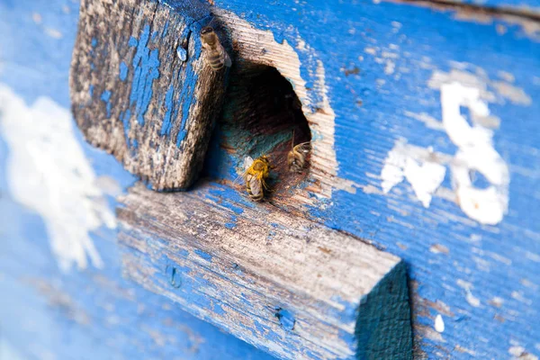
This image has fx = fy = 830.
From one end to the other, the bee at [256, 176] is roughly 13 mm.
